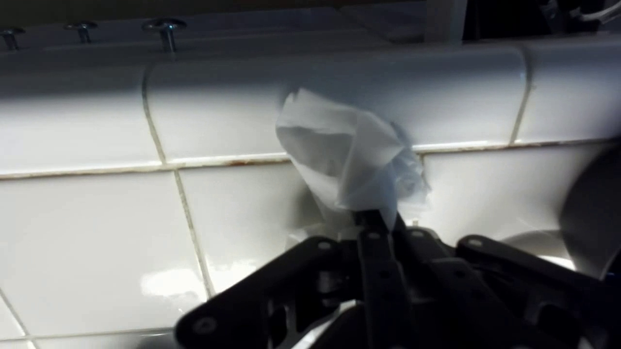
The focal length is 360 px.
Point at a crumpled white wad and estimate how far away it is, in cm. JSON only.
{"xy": [340, 160], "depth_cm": 14.7}
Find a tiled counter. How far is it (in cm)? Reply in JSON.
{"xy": [92, 237], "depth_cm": 17.6}
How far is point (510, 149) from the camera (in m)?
0.158
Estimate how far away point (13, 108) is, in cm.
14.4
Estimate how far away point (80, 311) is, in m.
0.200
